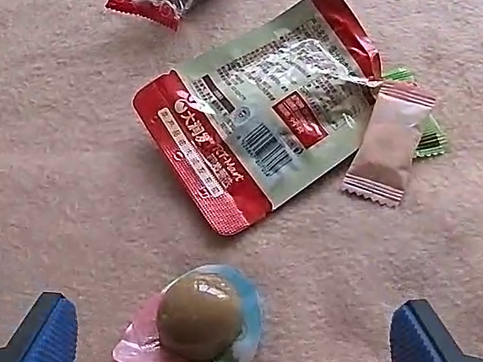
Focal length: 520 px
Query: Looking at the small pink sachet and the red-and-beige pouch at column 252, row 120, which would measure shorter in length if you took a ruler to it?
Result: small pink sachet
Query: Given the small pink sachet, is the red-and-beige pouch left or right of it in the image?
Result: left
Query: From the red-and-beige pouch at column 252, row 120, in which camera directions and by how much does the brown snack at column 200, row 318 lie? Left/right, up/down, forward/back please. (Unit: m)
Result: left 0.017, down 0.063, back 0.044
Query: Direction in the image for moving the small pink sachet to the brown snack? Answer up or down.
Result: down
